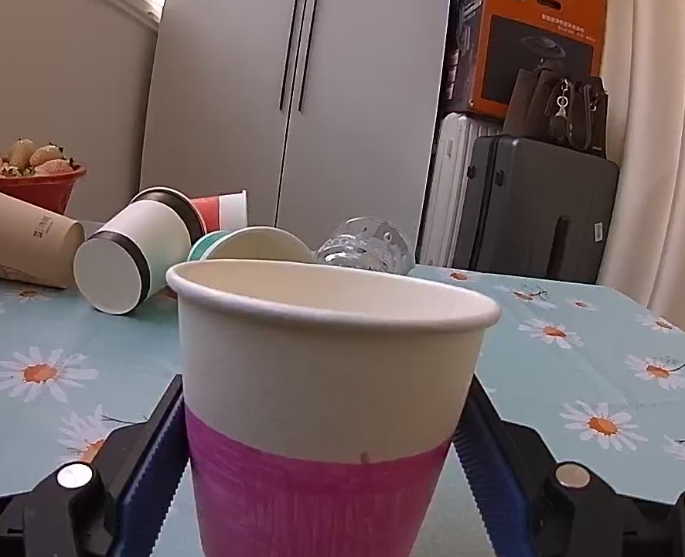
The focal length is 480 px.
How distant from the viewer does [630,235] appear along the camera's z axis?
1098 mm

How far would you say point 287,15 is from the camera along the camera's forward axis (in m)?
1.43

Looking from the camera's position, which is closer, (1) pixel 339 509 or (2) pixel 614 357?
(1) pixel 339 509

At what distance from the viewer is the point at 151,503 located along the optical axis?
80mm

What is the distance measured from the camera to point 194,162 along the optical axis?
1.55 meters

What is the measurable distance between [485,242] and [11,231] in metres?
1.16

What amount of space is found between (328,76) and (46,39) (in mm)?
931

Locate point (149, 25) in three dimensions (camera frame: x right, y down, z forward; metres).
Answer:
(-0.658, -0.873, 1.372)

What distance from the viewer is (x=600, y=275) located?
1.20 meters

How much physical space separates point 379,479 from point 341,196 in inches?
62.08

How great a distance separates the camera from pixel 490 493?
0.280ft

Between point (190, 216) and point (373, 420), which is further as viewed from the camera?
point (190, 216)

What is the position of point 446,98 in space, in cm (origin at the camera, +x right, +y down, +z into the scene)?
(36.9, -62.5, 155.3)

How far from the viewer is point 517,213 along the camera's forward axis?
3.827ft

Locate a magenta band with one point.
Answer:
(316, 532)

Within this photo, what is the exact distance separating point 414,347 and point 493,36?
143.5cm

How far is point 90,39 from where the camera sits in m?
1.02

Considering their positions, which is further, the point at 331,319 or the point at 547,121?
the point at 547,121
